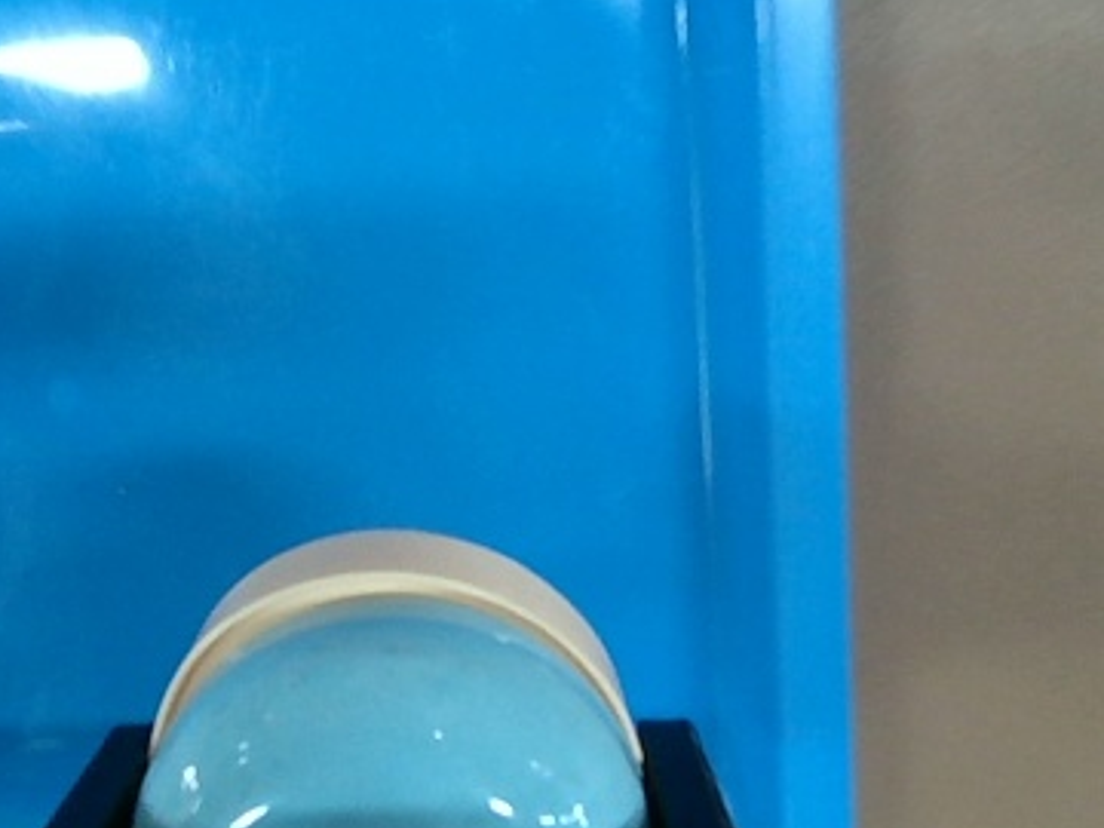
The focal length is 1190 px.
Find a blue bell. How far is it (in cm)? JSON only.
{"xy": [394, 798], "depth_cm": 11.8}
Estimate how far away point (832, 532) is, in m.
0.23
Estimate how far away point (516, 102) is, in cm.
24.5
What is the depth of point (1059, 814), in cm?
26.8
